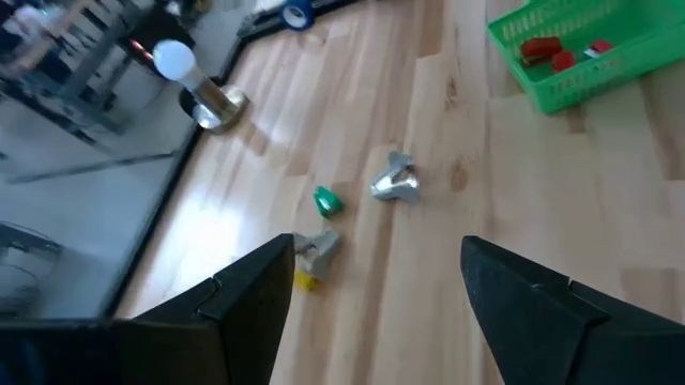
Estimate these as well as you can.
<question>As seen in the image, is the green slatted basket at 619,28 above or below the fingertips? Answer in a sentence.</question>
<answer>In the image, the green slatted basket at 619,28 is above the fingertips.</answer>
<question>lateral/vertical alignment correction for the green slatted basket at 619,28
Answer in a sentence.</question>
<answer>The alignment correction needed for the green slatted basket at 619,28 in the gripper frame is 267mm right and 96mm up.</answer>
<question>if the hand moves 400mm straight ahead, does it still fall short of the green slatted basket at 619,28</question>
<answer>No</answer>
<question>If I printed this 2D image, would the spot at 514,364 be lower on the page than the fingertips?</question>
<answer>Yes.</answer>
